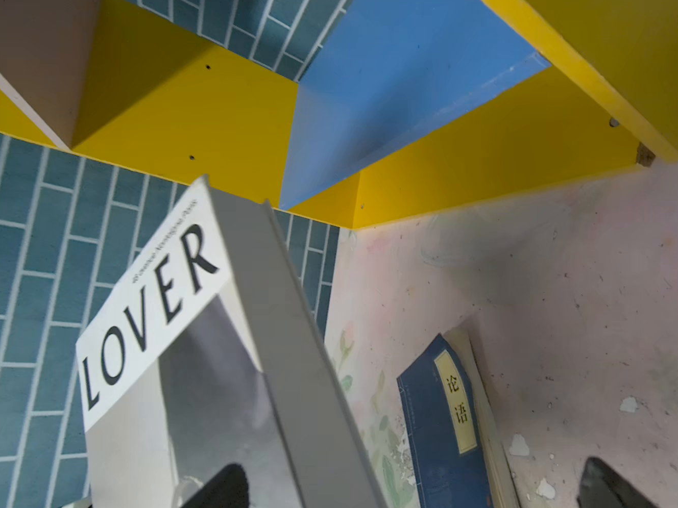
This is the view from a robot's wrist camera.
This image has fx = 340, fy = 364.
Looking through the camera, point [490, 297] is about 32.5 cm away.
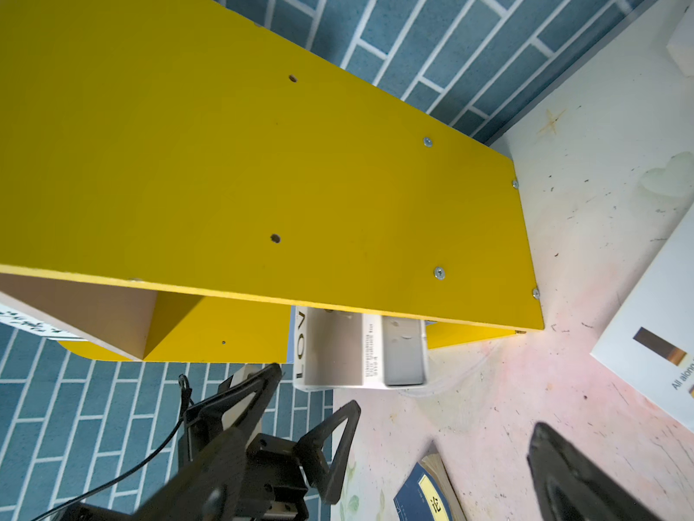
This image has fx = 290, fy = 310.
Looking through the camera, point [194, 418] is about 20.9 cm away.
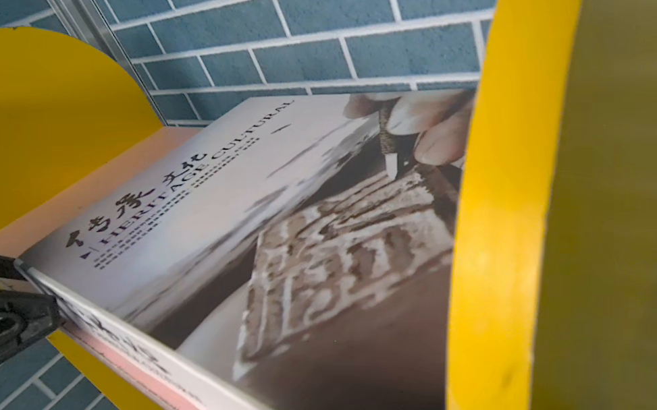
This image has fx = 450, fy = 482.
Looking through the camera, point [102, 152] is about 51.0 cm away.
